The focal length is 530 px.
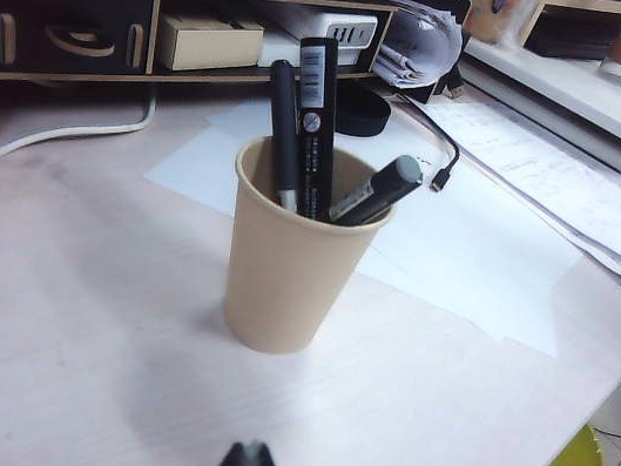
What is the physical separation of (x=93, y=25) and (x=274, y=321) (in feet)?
0.758

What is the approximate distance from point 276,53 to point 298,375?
0.312 m

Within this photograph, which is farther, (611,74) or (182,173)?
(611,74)

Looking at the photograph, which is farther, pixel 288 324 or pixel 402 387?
pixel 402 387

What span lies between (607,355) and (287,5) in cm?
37.3

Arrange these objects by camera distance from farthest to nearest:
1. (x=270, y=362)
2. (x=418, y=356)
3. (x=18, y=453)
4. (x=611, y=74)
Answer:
(x=611, y=74)
(x=418, y=356)
(x=270, y=362)
(x=18, y=453)

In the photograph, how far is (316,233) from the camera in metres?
0.208

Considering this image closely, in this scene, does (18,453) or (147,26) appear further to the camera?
(147,26)

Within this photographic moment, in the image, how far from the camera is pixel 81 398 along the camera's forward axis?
223mm

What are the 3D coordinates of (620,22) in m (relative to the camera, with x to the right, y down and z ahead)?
(0.542, -0.367, 0.951)

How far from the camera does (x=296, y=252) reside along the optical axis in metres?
0.217

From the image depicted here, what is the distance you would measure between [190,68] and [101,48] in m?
0.090

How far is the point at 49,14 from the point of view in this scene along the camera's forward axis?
323 mm

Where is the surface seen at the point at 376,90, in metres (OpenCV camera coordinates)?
(0.077, -0.167, 0.634)

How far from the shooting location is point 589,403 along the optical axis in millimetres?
313

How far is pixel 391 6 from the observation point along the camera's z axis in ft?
1.662

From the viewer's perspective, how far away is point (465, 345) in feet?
1.055

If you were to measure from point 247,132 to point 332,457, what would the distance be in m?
0.298

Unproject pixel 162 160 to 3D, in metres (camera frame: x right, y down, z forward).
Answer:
(-0.107, -0.053, 0.386)

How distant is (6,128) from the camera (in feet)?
1.186

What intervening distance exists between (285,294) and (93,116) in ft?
0.845

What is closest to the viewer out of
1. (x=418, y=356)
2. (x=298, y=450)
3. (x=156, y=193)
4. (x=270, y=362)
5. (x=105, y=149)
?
(x=298, y=450)

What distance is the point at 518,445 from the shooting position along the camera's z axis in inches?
10.72
